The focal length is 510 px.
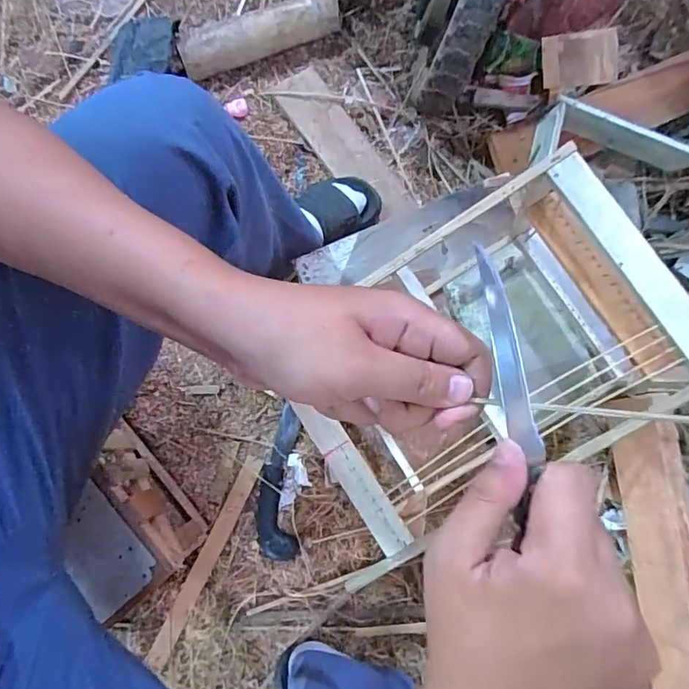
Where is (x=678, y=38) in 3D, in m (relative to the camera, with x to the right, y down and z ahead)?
(0.622, -0.571, 0.972)

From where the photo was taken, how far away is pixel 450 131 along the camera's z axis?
3.252ft

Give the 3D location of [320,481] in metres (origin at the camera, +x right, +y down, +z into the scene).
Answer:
(-0.037, 0.214, 0.784)

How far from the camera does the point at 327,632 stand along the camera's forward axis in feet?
2.43

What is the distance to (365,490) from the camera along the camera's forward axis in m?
0.43

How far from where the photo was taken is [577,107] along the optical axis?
0.85m

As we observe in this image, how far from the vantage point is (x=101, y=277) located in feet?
0.91

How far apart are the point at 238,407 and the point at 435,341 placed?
627 mm

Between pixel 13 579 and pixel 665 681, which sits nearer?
pixel 13 579

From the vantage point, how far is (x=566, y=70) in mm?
964

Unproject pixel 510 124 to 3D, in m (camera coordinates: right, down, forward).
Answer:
(0.323, -0.429, 1.005)

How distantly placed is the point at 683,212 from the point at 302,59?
2.561 feet

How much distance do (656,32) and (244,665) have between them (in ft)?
4.25

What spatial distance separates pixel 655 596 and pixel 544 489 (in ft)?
2.08

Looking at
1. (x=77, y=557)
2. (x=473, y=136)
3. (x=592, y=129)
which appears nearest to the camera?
(x=77, y=557)

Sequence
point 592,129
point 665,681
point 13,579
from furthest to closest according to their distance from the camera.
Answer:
1. point 592,129
2. point 665,681
3. point 13,579

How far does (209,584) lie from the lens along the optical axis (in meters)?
0.75

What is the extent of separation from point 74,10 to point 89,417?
3.171ft

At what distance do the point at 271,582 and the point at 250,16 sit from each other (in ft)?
3.22

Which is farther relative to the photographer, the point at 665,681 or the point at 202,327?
the point at 665,681

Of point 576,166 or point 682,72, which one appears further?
point 682,72

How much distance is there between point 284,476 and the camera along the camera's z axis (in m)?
0.79

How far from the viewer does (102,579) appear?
1.674 feet
